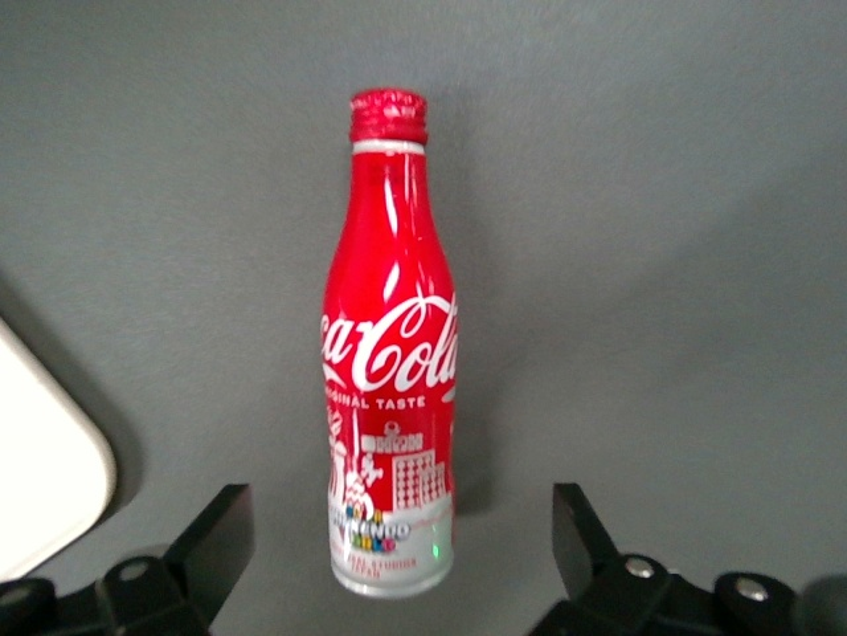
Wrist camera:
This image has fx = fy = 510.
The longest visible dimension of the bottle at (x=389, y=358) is 0.186 m.
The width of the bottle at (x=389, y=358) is 0.049 m.
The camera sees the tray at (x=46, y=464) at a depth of 0.233 m.
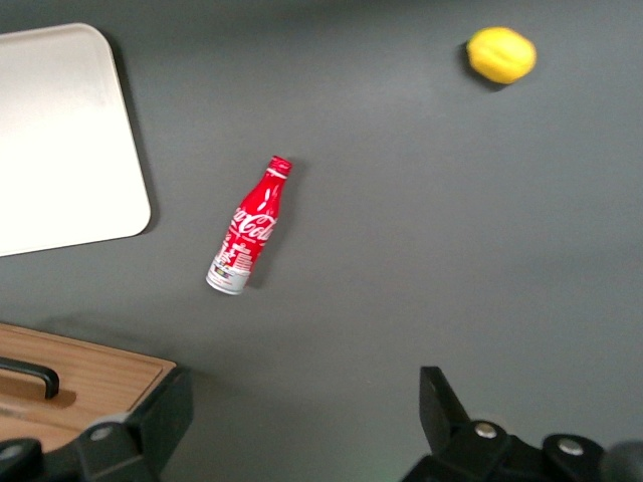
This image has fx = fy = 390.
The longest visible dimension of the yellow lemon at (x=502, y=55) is 0.081 m.
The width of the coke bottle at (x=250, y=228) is 0.053 m.
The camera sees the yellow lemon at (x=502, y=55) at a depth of 0.456 m.
